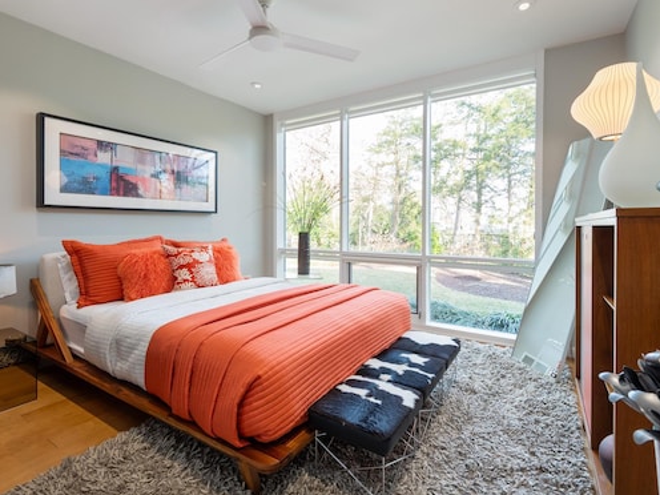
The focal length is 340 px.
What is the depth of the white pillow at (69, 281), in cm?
246.3
